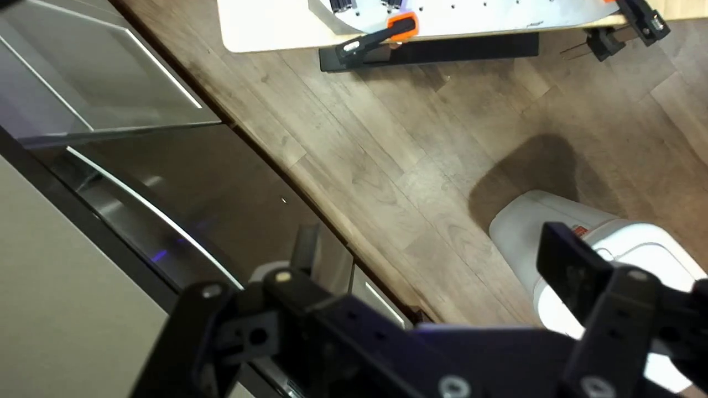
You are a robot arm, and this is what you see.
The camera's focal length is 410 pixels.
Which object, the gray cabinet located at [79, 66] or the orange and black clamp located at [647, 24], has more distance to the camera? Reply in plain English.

the gray cabinet

